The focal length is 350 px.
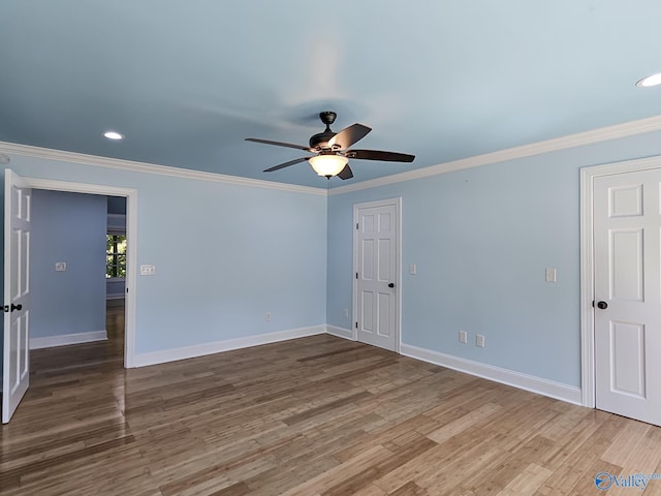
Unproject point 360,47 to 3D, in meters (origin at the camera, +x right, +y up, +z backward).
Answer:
(0.16, 1.03, -1.81)

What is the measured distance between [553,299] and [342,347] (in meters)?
2.79

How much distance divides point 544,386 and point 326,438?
7.43 feet

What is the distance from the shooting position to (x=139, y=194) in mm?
4316

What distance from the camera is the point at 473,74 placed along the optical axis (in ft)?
6.92

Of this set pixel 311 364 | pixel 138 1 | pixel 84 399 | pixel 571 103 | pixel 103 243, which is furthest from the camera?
pixel 103 243

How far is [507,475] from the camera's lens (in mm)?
2227

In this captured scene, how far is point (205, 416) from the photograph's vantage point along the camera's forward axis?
9.82ft

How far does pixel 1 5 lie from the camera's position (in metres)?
1.52

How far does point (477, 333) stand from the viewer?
399 cm

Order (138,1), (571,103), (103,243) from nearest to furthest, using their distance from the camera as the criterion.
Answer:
(138,1), (571,103), (103,243)

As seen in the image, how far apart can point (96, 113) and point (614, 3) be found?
324 cm

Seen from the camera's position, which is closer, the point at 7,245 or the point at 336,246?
the point at 7,245

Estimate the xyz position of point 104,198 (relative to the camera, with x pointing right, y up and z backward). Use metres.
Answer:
(-3.54, 0.77, -5.53)

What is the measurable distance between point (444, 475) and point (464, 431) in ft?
2.04

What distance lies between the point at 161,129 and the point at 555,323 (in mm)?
4051

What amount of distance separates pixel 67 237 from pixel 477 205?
577 centimetres

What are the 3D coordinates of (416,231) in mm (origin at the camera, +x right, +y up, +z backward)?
(1142, 212, -4664)

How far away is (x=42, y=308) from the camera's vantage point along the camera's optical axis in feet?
16.8

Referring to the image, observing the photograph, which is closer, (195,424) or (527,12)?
(527,12)

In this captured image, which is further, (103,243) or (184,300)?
(103,243)

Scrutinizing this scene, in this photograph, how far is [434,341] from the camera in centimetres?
443

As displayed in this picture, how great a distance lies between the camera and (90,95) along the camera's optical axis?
7.89 ft
